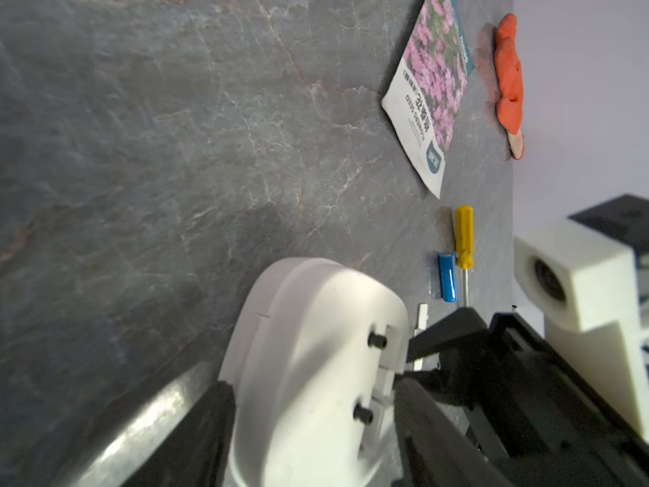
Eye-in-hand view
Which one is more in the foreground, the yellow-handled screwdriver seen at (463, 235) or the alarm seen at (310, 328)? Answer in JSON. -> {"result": "alarm"}
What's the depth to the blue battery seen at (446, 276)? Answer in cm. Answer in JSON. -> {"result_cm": 28.1}
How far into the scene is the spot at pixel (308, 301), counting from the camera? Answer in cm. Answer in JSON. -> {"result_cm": 9.8}
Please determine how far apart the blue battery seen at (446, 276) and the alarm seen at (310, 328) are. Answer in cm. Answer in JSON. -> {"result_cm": 22.3}
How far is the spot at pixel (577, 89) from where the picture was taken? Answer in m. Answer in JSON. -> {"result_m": 0.490}
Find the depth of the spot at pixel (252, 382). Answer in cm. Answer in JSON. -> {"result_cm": 9.6}
